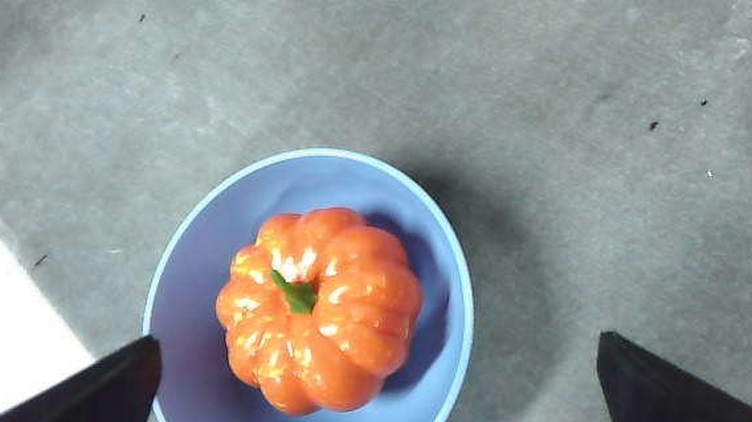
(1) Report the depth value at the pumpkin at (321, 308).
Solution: 0.219 m
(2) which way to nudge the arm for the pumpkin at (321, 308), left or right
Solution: Left
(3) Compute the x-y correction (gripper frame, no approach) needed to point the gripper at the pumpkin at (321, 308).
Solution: Left by 0.021 m, then down by 0.041 m
